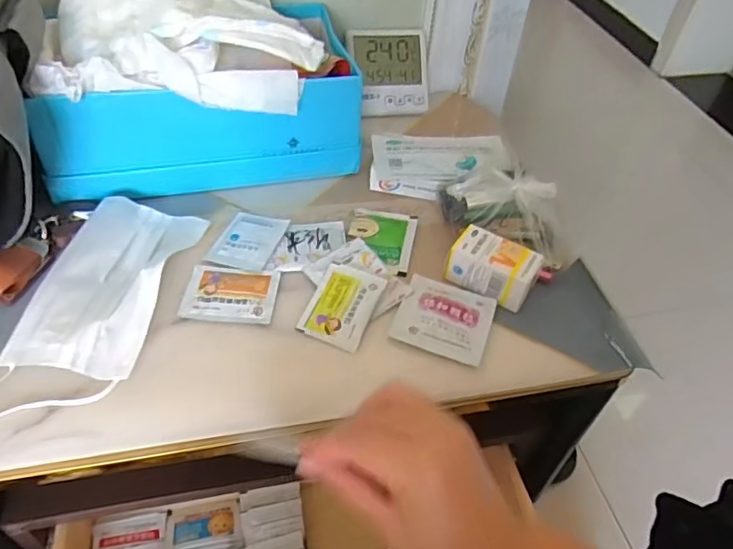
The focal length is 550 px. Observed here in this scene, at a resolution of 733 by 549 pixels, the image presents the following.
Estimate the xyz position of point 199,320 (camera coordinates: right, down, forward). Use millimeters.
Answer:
(-124, 34, 410)

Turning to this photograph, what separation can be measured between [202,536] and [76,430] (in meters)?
0.223

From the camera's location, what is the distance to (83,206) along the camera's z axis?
0.467m

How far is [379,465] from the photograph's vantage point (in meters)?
0.274

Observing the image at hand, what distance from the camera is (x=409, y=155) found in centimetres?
53.2

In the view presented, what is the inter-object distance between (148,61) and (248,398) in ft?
0.876

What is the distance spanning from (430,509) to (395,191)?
0.328 m

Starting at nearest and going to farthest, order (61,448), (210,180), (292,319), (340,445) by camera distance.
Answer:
(340,445) → (61,448) → (292,319) → (210,180)

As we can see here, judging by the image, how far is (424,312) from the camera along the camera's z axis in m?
0.427

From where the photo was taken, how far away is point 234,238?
473 millimetres

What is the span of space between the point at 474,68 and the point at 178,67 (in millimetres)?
371

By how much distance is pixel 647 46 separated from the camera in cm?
193.9

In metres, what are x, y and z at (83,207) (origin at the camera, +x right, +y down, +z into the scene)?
(-0.238, -0.056, 0.466)

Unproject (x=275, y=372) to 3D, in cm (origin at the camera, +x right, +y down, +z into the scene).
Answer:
(-6.4, 6.9, 39.2)

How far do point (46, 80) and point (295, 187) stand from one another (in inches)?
8.61

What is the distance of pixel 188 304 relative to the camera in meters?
0.418

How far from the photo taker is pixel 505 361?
15.88 inches

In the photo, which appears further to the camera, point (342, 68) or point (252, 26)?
point (342, 68)

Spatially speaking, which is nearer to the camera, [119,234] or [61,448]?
[61,448]

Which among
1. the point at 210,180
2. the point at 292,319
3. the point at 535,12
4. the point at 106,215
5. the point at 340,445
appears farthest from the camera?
the point at 535,12

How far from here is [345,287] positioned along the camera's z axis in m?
0.436

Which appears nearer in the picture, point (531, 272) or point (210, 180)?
point (531, 272)

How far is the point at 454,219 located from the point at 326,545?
331 millimetres
